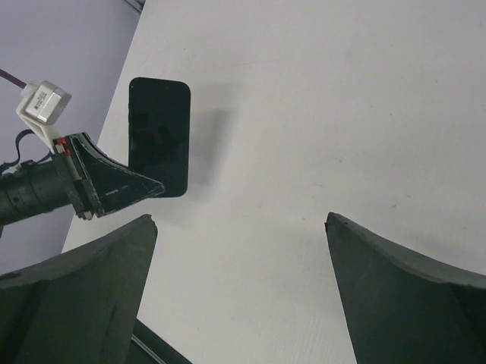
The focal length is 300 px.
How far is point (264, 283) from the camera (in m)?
0.358
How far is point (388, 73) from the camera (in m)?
0.330
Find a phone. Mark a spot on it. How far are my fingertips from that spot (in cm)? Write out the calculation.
Where the fingertips would meet: at (241, 221), depth ≈ 14.9 cm
Phone: at (159, 102), depth ≈ 37.3 cm
Forward = object depth - fingertip depth = 37.3 - 14.9 = 22.4 cm
Right of the fingertips ≈ -10.4 cm
Down from the fingertips ≈ -12.3 cm
Total distance = sqrt(forward^2 + right^2 + down^2) = sqrt(22.4^2 + (-10.4)^2 + (-12.3)^2) = 27.6 cm
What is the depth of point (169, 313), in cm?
43.8
